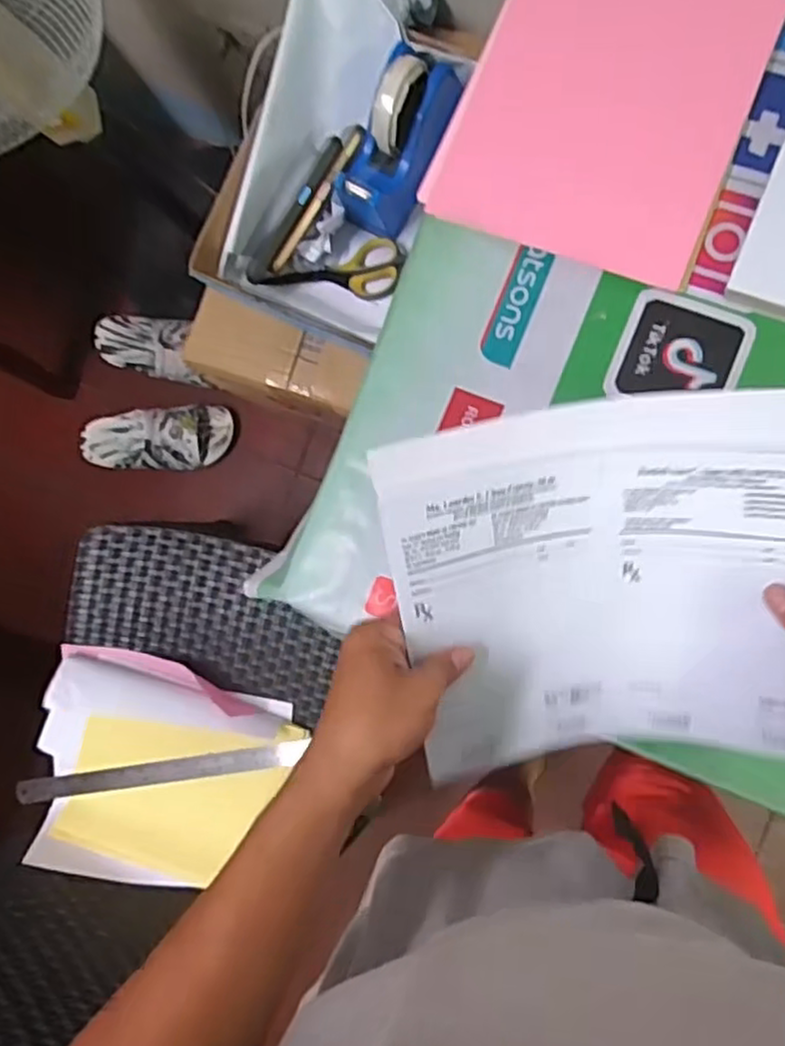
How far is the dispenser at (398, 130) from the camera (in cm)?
66.7
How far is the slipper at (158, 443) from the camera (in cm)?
129.5
